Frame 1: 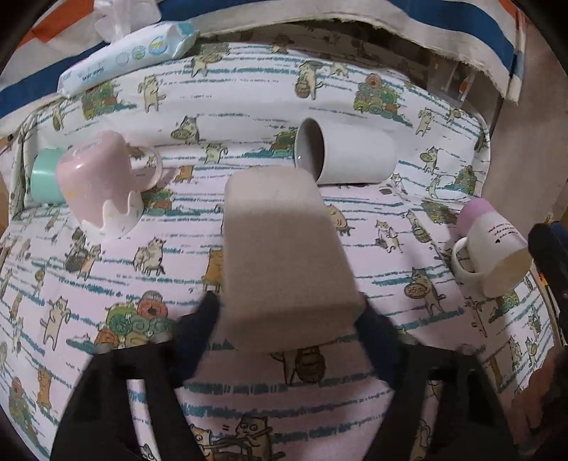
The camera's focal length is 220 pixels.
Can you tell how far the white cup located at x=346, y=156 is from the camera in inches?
Approx. 8.3 inches.
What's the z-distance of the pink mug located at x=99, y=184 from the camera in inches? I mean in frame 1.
Approx. 5.2 inches.
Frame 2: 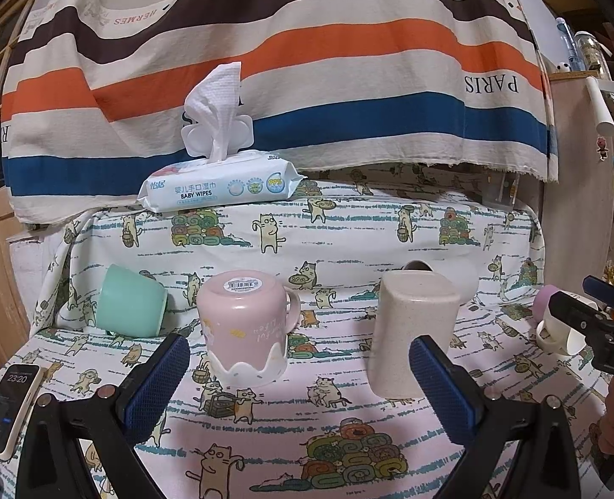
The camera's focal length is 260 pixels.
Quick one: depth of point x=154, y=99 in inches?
Approx. 11.4 inches.
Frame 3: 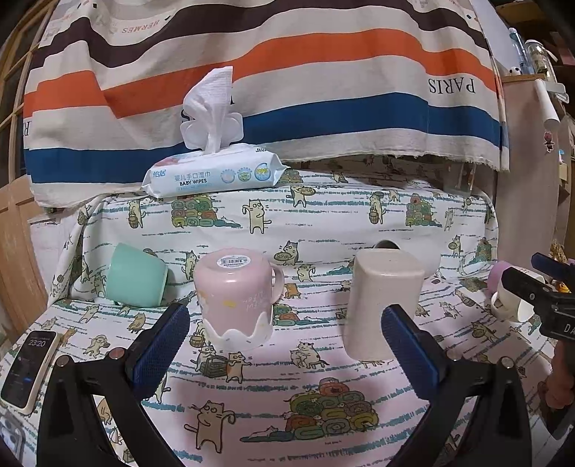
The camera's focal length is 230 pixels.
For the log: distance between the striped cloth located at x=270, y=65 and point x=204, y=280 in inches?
Approx. 14.3 inches.
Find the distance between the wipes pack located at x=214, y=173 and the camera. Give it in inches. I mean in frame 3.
Approx. 11.9 inches.
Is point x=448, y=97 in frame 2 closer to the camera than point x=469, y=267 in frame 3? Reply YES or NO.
YES.
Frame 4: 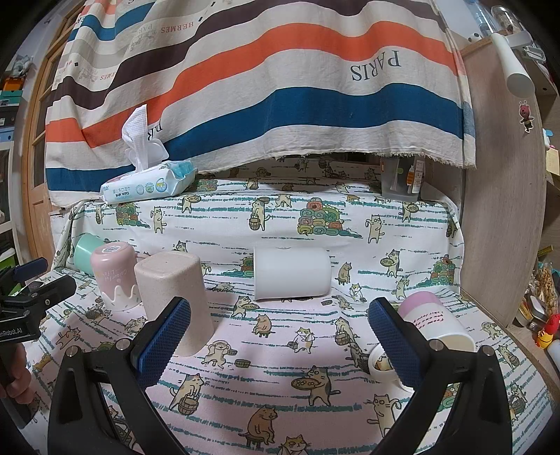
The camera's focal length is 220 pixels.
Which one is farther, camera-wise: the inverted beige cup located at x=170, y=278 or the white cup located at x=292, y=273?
The white cup.
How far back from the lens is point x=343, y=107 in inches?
Approx. 12.4 inches.
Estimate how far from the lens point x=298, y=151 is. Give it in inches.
Approx. 12.0 inches.
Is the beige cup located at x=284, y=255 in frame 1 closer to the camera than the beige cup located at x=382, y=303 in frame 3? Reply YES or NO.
YES.
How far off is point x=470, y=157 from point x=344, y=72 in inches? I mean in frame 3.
Approx. 11.6 inches.
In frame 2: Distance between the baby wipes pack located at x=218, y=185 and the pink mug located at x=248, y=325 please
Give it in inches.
Approx. 7.3 inches.
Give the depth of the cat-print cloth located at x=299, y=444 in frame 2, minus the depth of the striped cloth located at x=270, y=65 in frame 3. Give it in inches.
-6.5 inches.
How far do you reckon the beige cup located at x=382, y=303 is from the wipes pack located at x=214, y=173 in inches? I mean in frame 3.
Approx. 10.4 inches.
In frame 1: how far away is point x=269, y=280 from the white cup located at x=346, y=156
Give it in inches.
Approx. 6.9 inches.
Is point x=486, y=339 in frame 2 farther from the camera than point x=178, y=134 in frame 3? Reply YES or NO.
NO.
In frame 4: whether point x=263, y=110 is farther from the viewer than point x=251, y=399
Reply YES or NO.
YES.
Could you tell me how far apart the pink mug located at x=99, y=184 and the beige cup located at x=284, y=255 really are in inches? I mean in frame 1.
Approx. 6.6 inches.
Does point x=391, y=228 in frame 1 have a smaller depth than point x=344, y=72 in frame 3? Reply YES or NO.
YES.
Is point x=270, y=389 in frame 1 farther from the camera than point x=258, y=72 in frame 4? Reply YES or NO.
NO.
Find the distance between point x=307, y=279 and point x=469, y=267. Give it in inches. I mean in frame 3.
Approx. 16.9 inches.
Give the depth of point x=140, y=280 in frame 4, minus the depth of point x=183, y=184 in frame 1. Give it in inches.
-2.2 inches.
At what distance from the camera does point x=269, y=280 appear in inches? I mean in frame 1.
Approx. 3.5 inches.
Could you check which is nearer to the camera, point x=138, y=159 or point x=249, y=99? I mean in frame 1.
Point x=249, y=99.
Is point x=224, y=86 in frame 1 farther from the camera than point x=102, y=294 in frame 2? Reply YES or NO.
NO.
